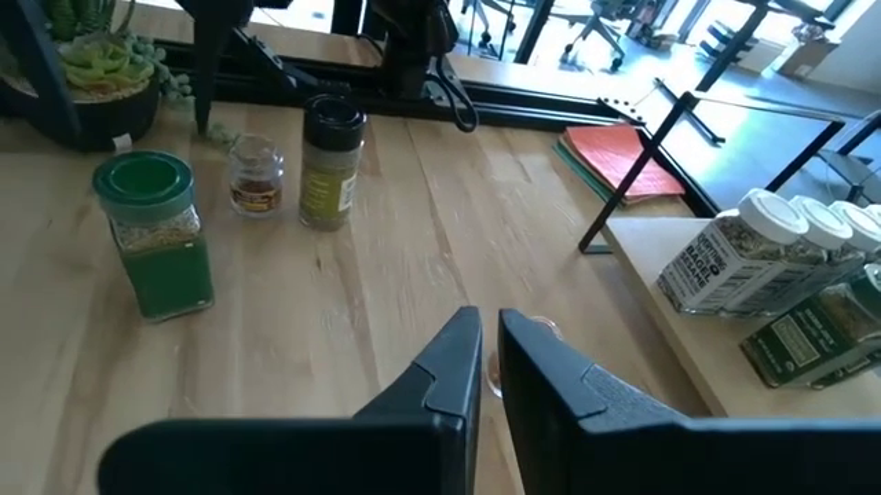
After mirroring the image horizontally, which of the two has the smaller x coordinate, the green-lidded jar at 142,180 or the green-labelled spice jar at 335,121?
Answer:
the green-labelled spice jar
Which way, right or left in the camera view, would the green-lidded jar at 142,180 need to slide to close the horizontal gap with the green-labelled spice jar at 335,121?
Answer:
right
